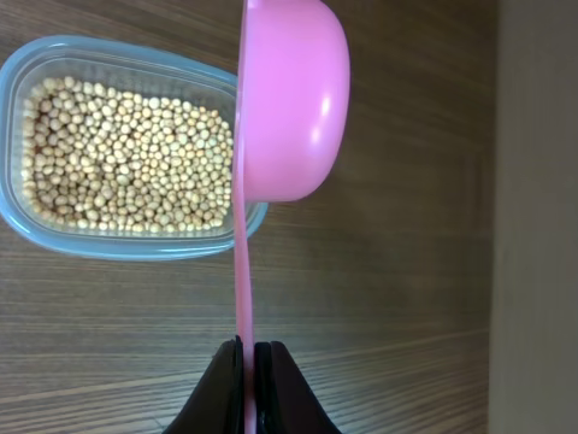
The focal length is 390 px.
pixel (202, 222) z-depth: 27.0 centimetres
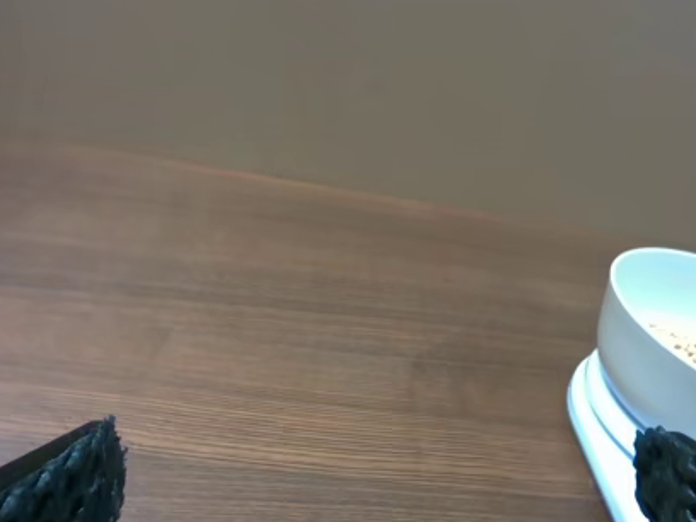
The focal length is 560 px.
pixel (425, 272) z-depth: 48.9 centimetres
